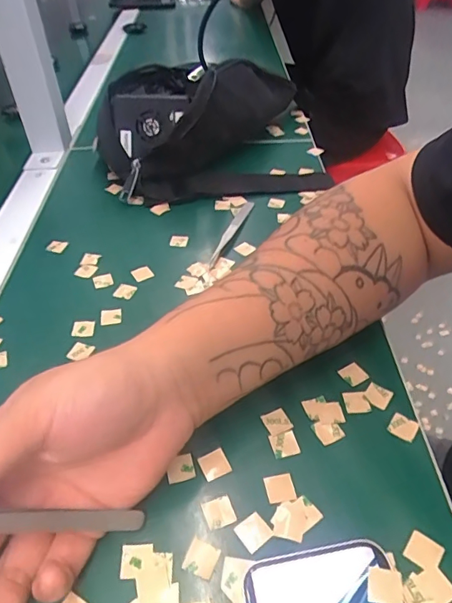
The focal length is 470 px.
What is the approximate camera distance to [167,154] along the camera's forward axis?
18.63 inches

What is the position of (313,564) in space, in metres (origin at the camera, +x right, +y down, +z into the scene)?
(0.041, 0.124, 0.224)

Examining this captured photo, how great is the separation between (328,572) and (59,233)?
1.165 ft

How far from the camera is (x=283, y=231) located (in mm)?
318

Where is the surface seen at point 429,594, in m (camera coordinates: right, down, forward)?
(0.094, 0.136, 0.220)

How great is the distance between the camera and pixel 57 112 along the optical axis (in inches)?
26.14

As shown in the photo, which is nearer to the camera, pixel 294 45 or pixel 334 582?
pixel 334 582

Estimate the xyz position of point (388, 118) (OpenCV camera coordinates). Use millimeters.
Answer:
(388, -439, 1138)

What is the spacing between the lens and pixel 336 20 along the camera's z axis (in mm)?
1076

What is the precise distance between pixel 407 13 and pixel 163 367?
4.172 feet

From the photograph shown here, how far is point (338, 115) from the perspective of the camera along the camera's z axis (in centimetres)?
103.0

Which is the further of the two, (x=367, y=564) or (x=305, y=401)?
(x=305, y=401)

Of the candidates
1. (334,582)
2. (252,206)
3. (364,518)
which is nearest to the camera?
(334,582)

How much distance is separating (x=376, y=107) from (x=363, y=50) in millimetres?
125

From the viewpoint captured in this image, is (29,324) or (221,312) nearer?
(221,312)

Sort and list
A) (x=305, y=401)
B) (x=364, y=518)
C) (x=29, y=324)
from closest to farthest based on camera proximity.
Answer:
(x=364, y=518)
(x=305, y=401)
(x=29, y=324)

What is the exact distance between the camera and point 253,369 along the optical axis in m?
0.268

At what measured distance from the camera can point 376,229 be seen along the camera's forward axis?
1.024 ft

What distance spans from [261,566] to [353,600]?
0.043 metres

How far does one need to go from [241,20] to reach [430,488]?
3.938 ft

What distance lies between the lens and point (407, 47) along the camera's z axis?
3.876 feet

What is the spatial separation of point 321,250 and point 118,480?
17.7 cm

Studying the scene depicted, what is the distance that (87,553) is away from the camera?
22.9 centimetres
